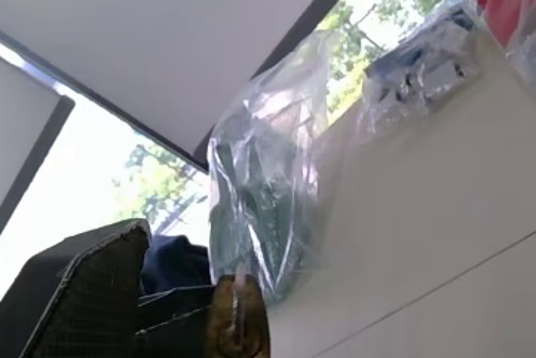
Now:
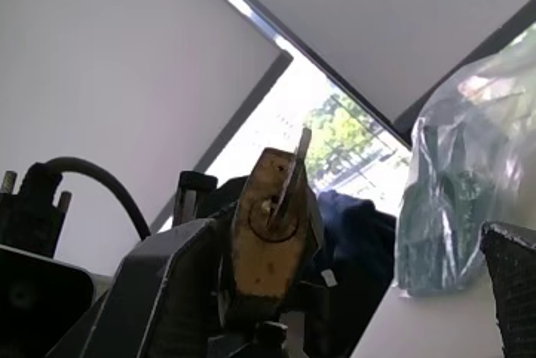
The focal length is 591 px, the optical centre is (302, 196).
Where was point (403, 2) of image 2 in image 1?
[180, 32]
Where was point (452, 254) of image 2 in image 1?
[265, 266]
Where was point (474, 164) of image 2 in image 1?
[271, 174]
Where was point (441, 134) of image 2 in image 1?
[236, 151]
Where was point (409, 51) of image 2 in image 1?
[195, 80]
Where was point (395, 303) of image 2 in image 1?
hidden
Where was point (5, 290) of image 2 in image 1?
moved
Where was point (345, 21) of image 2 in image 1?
[125, 58]
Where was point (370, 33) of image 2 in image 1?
[153, 67]
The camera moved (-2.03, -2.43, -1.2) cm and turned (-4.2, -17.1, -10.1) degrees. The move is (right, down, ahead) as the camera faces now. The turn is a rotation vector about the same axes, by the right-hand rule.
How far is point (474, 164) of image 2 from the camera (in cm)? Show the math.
Match in image 1: (271, 174)
Lens distortion: small
Corrected for the turn = (271, 174) rotated by (4.2, 17.1, 10.1) degrees = (458, 140)
Parallax in y = 140 − 164 = -24 px
Pixels from centre = 140 − 196 = -56 px
Depth = (focal length × move down − pixels from centre × move ahead) / parallax = (591 × (-2.43) − (-56) × (-1.2)) / (-24) = (-1436.13 − 67.2) / (-24) = -1503.33 / (-24) = 62.6 cm
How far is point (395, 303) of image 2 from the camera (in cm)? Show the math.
Match in image 1: hidden, so can't triangulate
Depth ≈ 70.4 cm
